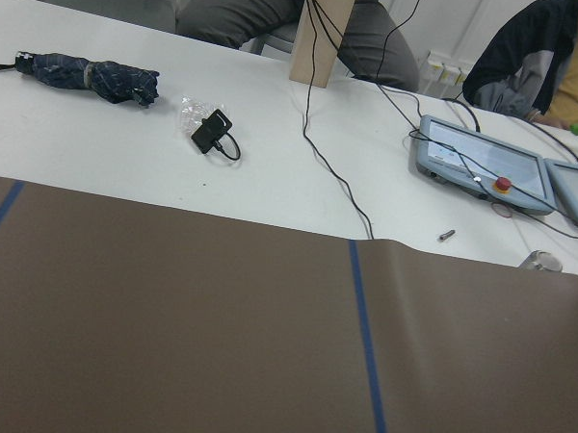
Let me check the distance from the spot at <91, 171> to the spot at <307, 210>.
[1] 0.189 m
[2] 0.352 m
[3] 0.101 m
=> [2] 0.352 m
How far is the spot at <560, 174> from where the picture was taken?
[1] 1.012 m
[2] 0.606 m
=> [1] 1.012 m
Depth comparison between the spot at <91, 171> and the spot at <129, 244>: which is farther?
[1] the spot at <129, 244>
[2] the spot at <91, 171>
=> [2] the spot at <91, 171>
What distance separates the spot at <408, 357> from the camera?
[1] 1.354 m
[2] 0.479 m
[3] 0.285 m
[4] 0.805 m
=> [2] 0.479 m
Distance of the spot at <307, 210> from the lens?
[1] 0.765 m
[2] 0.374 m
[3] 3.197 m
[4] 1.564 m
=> [1] 0.765 m
